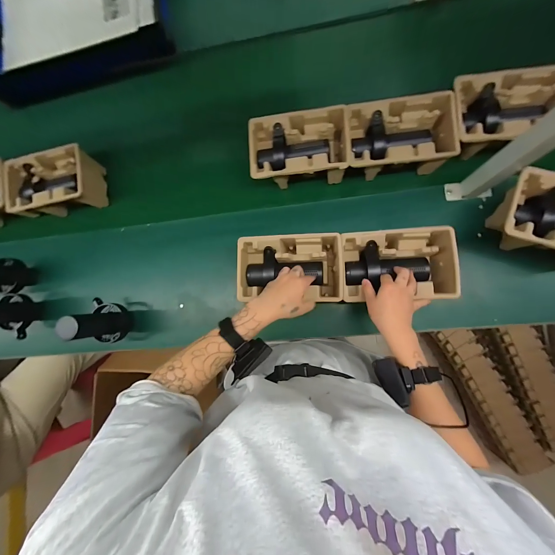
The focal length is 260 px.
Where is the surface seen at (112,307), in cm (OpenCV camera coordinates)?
(-42.4, 7.7, 65.7)

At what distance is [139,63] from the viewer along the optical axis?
73.1cm

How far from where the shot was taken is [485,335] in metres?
1.120

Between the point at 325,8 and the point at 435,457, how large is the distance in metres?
1.007

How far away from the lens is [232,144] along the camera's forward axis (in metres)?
0.848

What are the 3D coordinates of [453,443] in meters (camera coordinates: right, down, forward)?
(0.242, 0.228, 0.352)

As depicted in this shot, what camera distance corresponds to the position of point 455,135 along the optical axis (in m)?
0.525

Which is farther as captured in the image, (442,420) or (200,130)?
(200,130)

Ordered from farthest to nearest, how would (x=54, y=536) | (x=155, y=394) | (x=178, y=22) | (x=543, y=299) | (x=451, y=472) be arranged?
(x=178, y=22)
(x=543, y=299)
(x=155, y=394)
(x=451, y=472)
(x=54, y=536)

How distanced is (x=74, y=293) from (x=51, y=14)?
0.869 metres

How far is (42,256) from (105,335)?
0.335 meters

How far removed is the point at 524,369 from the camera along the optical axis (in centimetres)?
98.7

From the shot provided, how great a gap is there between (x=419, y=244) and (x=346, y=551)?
20.61 inches

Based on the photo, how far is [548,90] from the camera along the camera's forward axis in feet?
1.664

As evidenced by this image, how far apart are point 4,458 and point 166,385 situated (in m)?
0.941

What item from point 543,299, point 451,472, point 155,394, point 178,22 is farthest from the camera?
point 178,22

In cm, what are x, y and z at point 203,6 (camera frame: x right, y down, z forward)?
(-19.9, -73.2, 69.0)

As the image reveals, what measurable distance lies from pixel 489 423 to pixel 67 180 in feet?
5.633

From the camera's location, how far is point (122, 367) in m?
1.147

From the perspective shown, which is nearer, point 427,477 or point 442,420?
point 427,477

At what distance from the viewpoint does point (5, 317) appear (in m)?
0.671

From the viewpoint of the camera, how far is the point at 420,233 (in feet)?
1.704

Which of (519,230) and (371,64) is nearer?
(519,230)
